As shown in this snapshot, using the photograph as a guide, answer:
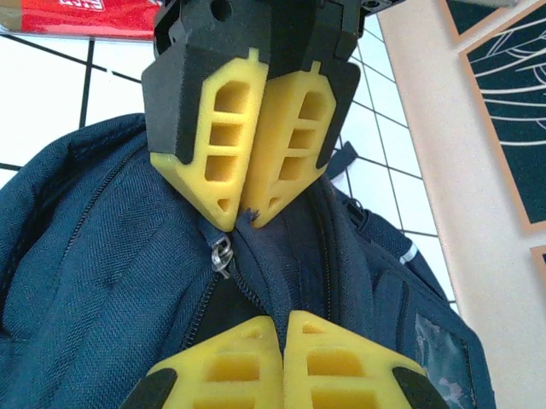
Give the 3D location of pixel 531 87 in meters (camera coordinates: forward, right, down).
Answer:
(0.492, 0.381, -0.178)

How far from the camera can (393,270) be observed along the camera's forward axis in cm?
33.0

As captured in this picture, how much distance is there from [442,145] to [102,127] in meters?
0.567

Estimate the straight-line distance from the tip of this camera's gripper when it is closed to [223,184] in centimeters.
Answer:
5.1

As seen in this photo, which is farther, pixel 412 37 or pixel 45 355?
pixel 412 37

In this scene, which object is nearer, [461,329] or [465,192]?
[461,329]

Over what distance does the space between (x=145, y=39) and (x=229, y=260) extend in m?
0.271

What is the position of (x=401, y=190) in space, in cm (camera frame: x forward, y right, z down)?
(50.4, 19.3, -2.6)

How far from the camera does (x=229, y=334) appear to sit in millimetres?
77

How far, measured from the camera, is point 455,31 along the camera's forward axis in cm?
59.1

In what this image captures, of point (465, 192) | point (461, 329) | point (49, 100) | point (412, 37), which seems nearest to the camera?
point (49, 100)

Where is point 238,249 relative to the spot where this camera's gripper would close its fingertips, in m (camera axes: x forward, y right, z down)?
(0.029, -0.014, -0.020)

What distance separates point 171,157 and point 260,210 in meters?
0.041

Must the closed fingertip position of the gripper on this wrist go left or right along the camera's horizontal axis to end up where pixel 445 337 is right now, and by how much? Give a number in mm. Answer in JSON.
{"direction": "right", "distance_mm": 163}

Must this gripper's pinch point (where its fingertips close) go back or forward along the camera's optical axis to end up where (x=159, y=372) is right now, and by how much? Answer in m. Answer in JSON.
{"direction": "back", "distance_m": 0.030}

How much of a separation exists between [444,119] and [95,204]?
0.603 m

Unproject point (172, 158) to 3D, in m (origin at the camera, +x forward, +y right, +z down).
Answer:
(0.101, -0.030, -0.015)

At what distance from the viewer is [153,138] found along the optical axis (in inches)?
4.56

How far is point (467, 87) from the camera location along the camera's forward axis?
56.1 centimetres

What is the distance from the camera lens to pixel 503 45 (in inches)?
20.78

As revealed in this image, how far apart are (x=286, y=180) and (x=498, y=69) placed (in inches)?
22.55

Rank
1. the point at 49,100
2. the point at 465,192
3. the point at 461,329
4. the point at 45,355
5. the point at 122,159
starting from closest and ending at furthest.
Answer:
the point at 45,355
the point at 122,159
the point at 49,100
the point at 461,329
the point at 465,192

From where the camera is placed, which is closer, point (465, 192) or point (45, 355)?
point (45, 355)

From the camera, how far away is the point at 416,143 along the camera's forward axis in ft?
1.956

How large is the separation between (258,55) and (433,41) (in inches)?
25.98

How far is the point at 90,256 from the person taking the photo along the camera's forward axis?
12.0cm

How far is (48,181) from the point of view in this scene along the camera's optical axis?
15.1 cm
